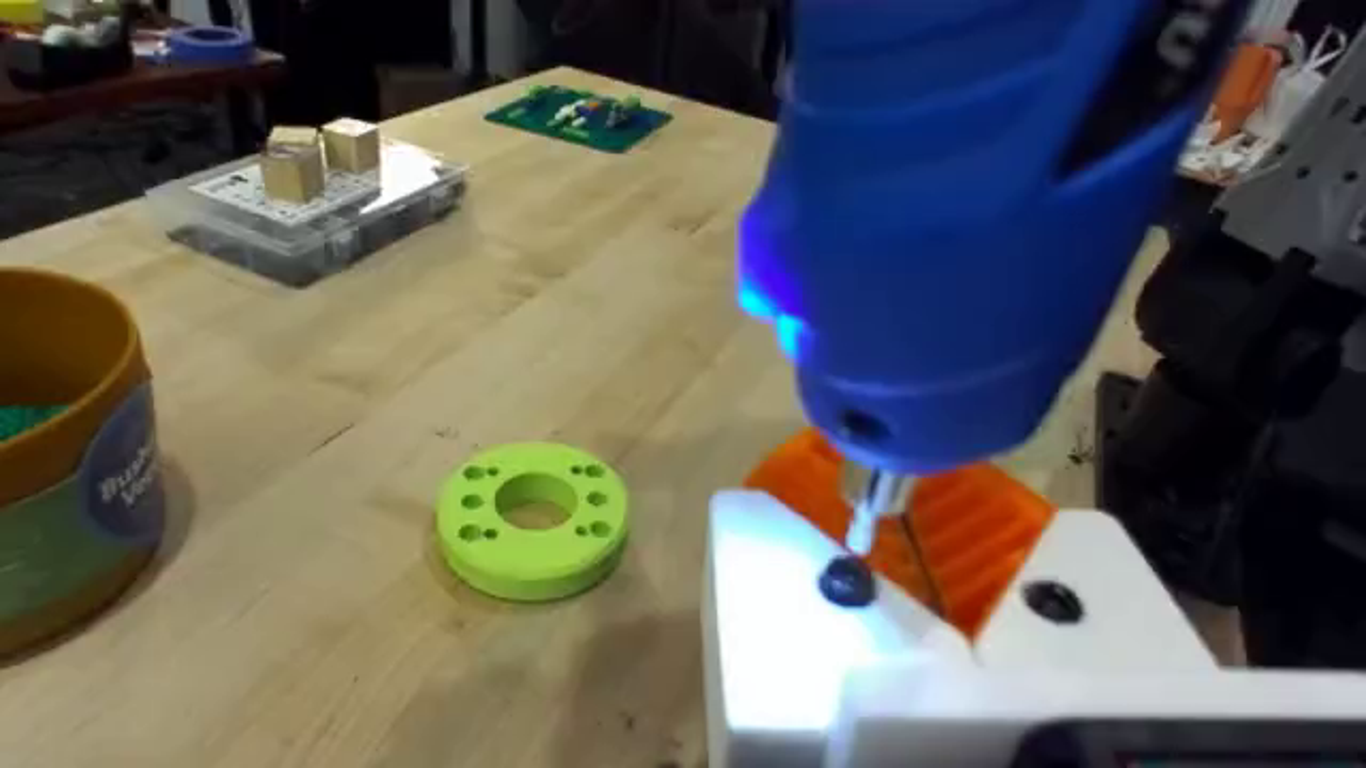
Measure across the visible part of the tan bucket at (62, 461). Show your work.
True span ≈ 13.5 cm
Edges: (83, 282), (83, 621)
Apparent span = 621 − 282 = 339 px
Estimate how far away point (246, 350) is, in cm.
45.2
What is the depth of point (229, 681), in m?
0.29
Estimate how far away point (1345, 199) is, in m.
0.34
